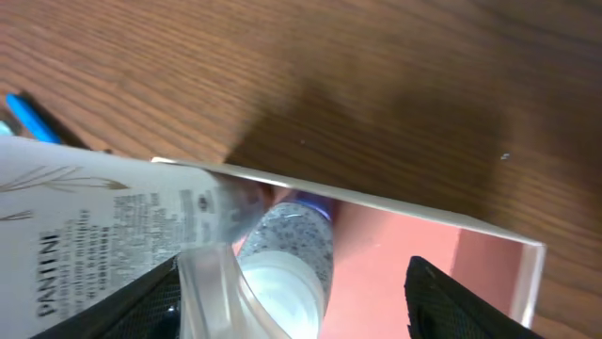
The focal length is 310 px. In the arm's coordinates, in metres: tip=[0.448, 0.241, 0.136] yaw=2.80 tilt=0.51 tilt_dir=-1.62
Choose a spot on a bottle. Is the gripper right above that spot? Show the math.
Bottle: pixel (289, 239)
Spot straight below the gripper: (312, 251)
Offset right in the image ≈ -0.012 m
Offset up in the image ≈ 0.003 m
Image right, in the arm's axes = (cos(yaw), sin(yaw)) = (cos(2.80), sin(2.80)) = (-0.942, 0.335)
Image up, in the arm's axes = (-sin(yaw), cos(yaw)) = (-0.335, -0.942)
Move = offset right × image right + offset up × image up = -0.012 × (-0.942, 0.335) + 0.003 × (-0.335, -0.942) = (0.010, -0.007) m
Goal = tip + move = (0.448, 0.241) + (0.010, -0.007) = (0.458, 0.234) m
Length of the move = √(0.010² + (-0.007)²) = 0.012 m
Lined up (within 0.02 m)? 0.012 < 0.02, so yes
